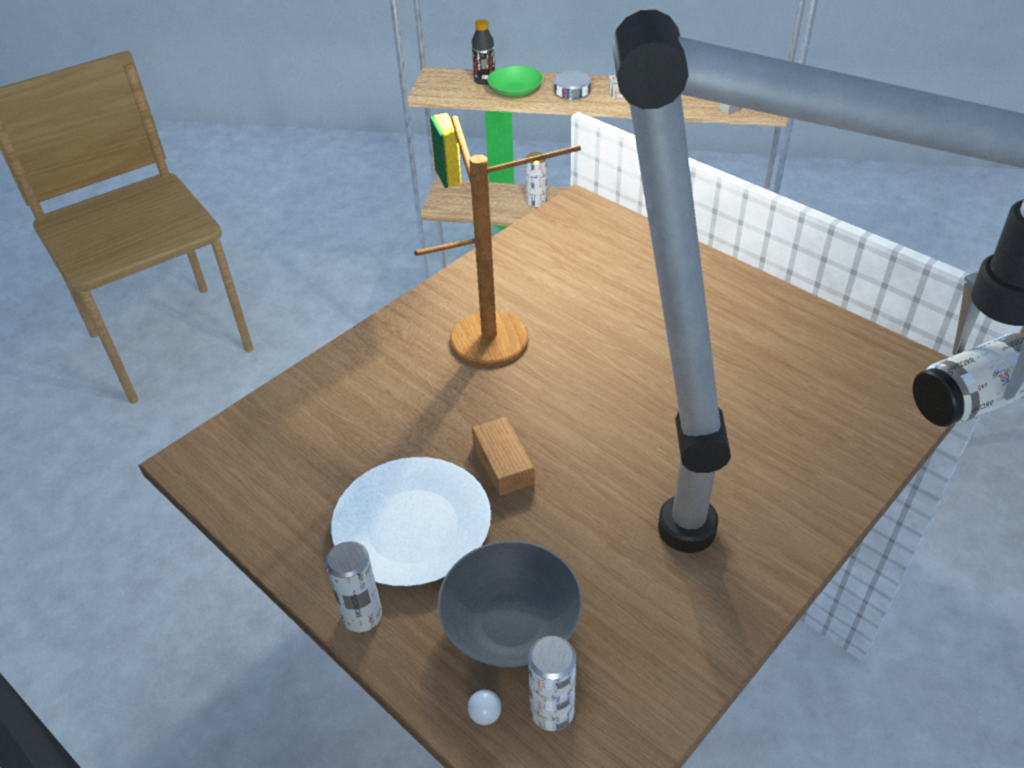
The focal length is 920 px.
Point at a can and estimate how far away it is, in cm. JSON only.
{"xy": [552, 682], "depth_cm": 100.9}
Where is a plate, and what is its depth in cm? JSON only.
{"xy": [413, 518], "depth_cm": 132.2}
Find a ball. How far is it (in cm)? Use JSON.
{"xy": [484, 707], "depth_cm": 108.0}
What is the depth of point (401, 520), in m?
1.320
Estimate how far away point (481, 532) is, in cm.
128.1
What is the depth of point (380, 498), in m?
1.347
